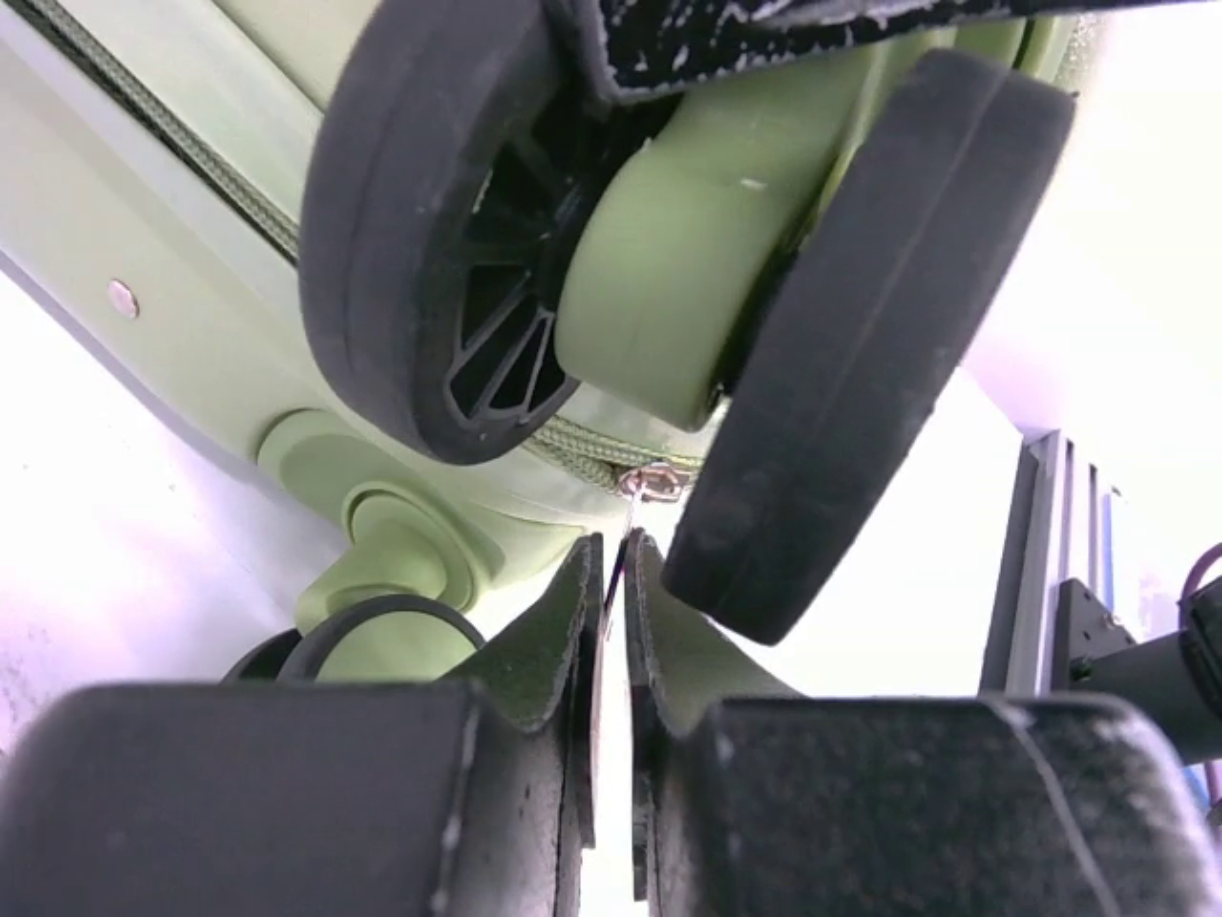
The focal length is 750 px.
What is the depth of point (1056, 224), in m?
0.581
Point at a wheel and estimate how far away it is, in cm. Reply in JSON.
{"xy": [464, 163], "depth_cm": 5.5}
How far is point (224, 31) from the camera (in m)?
0.121
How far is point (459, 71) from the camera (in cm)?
5.3
